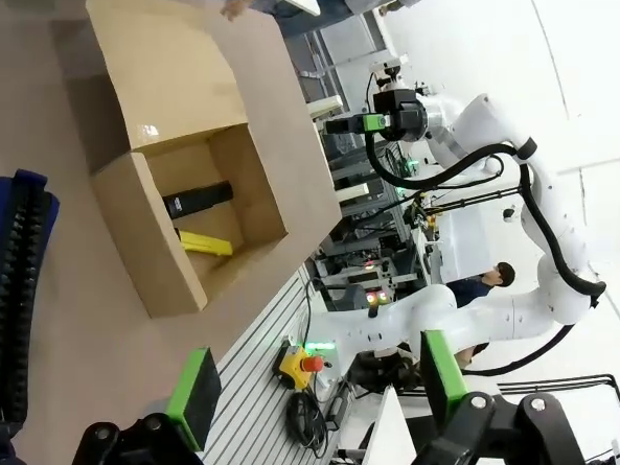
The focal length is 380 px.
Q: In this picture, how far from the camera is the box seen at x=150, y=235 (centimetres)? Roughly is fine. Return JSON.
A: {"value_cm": 37}
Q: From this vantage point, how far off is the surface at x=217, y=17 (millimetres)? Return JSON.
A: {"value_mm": 664}
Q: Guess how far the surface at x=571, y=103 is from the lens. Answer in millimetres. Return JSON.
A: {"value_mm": 2985}
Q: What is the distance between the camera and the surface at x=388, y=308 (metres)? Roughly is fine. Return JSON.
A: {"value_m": 0.91}
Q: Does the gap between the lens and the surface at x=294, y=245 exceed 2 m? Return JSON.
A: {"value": false}
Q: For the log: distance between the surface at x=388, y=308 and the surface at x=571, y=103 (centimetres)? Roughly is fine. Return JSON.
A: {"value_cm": 350}
